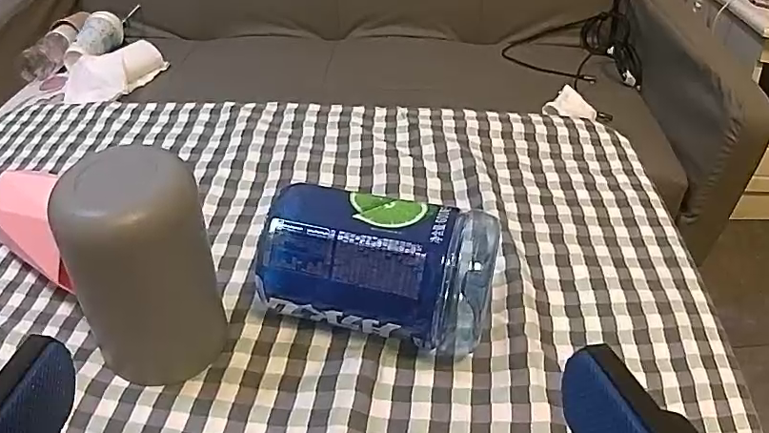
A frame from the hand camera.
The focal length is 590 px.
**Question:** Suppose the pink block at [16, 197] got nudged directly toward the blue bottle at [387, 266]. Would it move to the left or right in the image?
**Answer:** right

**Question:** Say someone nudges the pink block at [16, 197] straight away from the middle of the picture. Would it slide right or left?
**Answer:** left

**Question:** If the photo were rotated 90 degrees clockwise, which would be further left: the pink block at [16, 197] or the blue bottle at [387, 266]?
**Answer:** the blue bottle

